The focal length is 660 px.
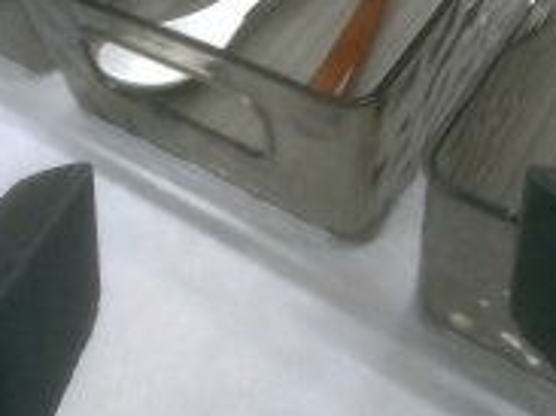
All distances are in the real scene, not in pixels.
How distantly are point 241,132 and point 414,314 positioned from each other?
10.1 cm

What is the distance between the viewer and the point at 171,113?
9.55 inches

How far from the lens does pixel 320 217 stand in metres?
0.235

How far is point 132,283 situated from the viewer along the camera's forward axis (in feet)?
0.788

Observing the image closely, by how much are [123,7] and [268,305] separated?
7.02 inches

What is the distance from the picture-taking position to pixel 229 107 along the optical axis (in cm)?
27.9

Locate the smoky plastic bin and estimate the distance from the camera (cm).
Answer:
[484,299], 19.1 cm

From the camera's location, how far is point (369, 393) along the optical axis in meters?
0.211

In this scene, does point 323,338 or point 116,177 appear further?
point 116,177

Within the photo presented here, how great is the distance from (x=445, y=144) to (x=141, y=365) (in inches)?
4.93

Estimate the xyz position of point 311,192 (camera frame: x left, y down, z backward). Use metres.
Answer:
(-0.011, -0.005, -0.224)

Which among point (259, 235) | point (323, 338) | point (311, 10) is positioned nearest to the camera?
point (323, 338)

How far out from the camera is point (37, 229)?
7.6 centimetres

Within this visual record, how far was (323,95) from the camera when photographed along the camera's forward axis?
0.180 m

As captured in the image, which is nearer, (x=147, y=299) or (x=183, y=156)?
(x=147, y=299)

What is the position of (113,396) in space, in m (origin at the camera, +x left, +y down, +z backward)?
(0.054, 0.061, -0.218)

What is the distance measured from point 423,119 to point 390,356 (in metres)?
0.080

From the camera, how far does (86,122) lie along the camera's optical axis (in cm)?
28.7
